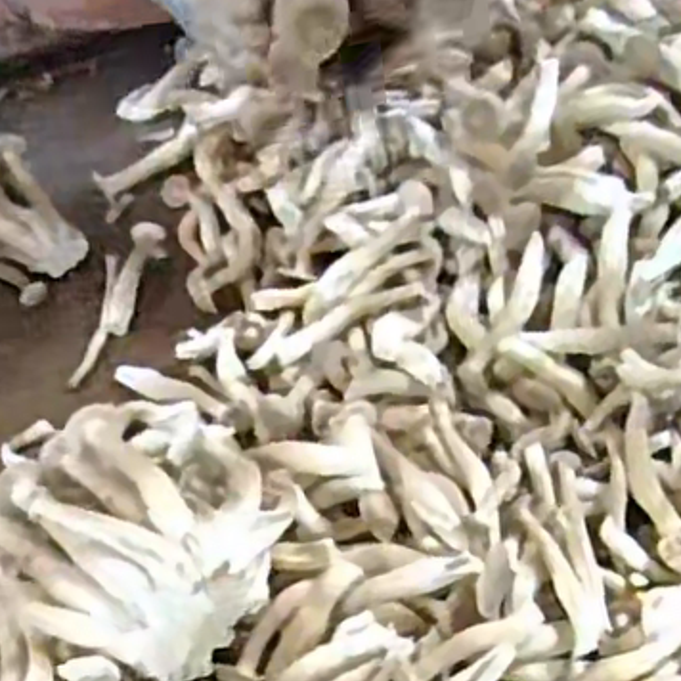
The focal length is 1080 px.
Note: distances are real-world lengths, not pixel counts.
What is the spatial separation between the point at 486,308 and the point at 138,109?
333mm

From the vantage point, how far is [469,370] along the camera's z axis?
2.096ft

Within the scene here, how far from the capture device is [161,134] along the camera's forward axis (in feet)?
2.80

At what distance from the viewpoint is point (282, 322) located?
27.15 inches

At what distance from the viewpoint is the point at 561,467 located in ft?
1.99

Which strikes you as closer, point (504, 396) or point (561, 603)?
point (561, 603)

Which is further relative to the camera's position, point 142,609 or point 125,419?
point 125,419

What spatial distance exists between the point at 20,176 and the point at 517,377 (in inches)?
14.98

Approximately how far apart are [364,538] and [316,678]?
8.9 cm

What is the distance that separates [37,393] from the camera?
0.70 m

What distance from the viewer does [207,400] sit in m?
0.66

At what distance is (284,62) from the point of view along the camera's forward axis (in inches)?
24.67

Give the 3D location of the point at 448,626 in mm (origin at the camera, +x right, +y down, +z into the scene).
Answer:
(56, 147, 545)

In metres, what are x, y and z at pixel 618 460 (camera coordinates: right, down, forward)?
(0.159, 0.068, 0.609)

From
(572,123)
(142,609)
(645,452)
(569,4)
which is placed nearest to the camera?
(142,609)

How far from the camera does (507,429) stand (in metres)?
0.63

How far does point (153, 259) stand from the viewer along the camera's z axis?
2.521 feet

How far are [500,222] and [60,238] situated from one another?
0.30 metres

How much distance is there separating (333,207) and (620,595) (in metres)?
0.31

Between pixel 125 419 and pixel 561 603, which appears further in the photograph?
pixel 125 419

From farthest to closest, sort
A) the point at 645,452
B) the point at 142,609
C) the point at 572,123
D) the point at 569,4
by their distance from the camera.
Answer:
the point at 569,4
the point at 572,123
the point at 645,452
the point at 142,609

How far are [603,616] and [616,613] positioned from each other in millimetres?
19

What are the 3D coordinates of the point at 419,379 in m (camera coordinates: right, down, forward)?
(0.046, 0.023, 0.629)
